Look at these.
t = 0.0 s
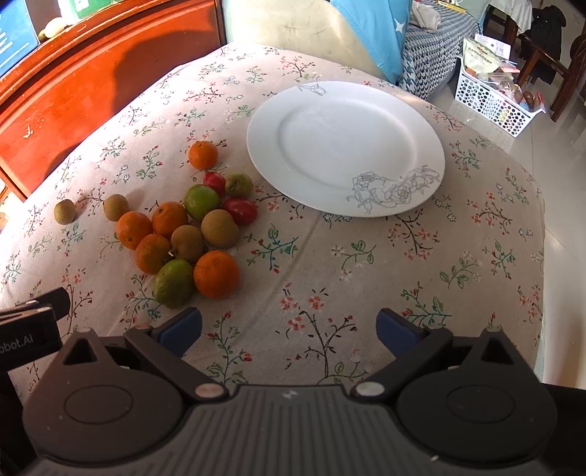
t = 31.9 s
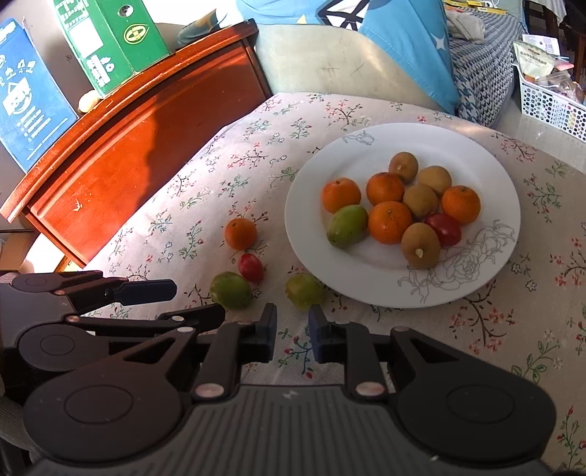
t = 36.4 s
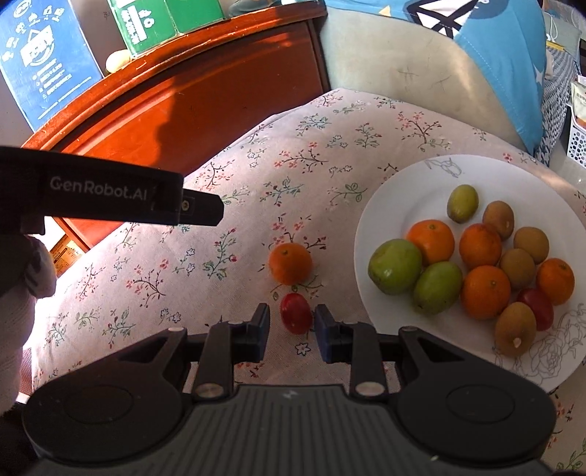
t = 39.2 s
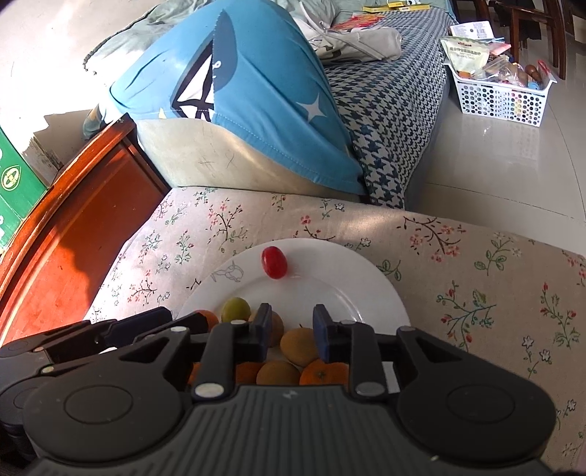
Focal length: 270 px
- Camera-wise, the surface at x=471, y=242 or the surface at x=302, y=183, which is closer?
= surface at x=471, y=242
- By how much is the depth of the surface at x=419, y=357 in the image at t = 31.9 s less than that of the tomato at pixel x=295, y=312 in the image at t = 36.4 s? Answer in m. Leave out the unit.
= 0.096
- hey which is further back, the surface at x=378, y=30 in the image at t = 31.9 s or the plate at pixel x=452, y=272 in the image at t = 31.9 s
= surface at x=378, y=30 in the image at t = 31.9 s
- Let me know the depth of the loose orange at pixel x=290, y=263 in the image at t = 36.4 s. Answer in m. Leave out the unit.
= 0.182
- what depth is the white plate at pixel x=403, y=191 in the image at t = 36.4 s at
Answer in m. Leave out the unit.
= 0.203
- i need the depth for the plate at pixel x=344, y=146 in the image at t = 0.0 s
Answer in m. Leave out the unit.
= 0.261
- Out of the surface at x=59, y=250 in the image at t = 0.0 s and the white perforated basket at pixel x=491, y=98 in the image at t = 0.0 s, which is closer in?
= surface at x=59, y=250 in the image at t = 0.0 s
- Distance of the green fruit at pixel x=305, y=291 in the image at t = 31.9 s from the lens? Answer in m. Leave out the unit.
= 0.185
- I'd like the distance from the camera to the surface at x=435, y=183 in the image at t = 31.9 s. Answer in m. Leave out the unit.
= 0.189
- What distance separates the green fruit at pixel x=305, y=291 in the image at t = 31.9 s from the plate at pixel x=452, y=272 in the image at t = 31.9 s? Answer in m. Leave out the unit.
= 0.102
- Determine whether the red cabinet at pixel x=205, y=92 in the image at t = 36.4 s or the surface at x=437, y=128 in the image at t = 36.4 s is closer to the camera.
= surface at x=437, y=128 in the image at t = 36.4 s
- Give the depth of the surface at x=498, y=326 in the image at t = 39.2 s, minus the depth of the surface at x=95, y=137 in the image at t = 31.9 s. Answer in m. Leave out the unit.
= -0.150
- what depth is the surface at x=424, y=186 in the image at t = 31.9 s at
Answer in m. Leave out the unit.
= 0.188
